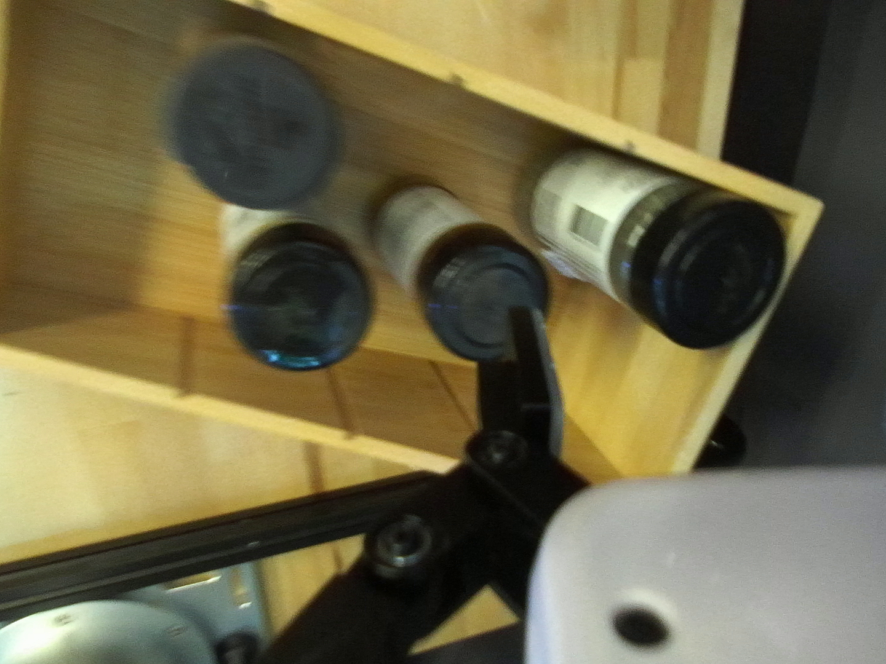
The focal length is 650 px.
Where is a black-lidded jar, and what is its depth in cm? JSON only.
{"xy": [298, 300], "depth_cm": 19.5}
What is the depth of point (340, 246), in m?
0.198
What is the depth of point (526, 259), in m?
0.216
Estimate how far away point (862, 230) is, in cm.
46.0
